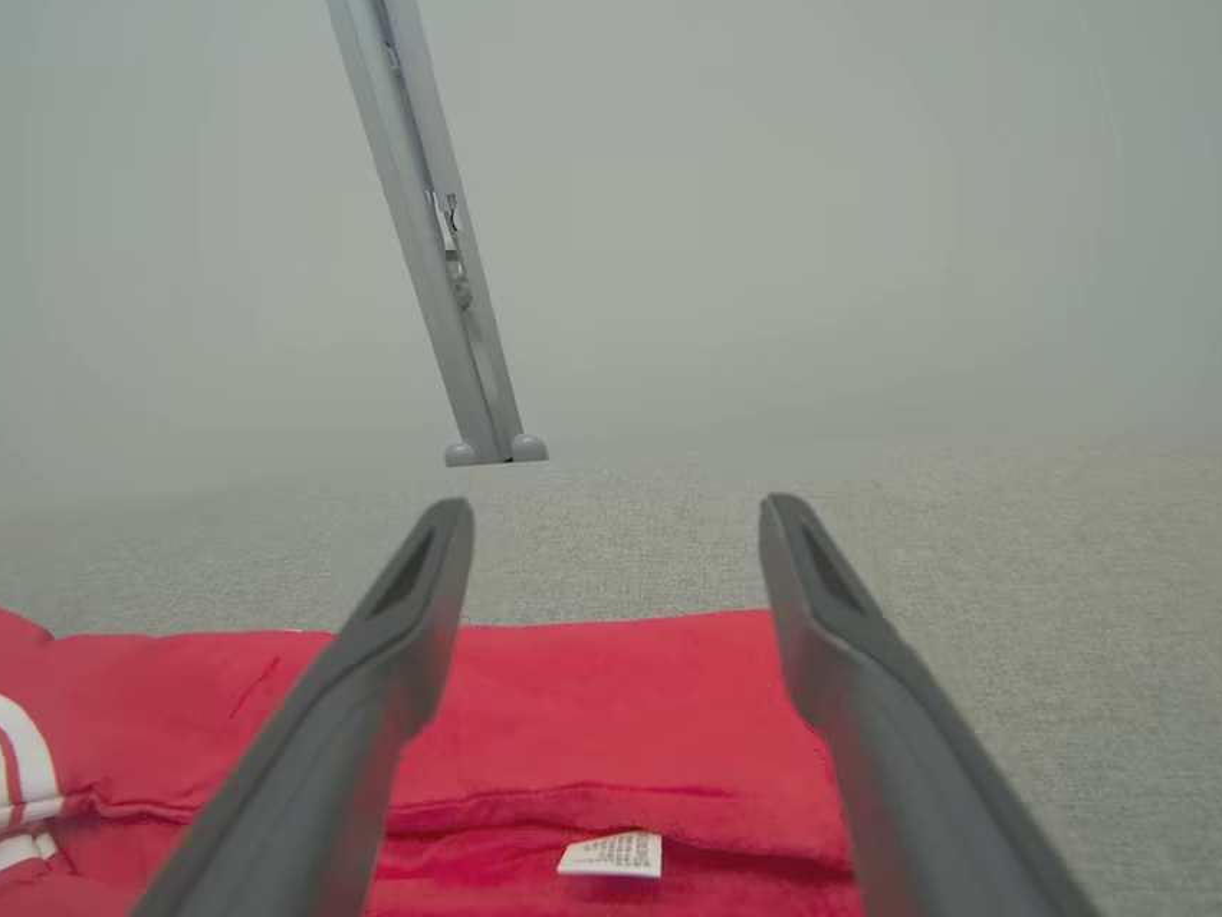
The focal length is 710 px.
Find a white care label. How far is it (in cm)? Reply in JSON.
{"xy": [623, 854], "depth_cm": 18.2}
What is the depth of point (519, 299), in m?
0.720
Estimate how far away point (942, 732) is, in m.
0.067
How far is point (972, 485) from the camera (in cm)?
35.5
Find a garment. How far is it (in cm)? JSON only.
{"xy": [616, 725], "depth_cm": 22.2}
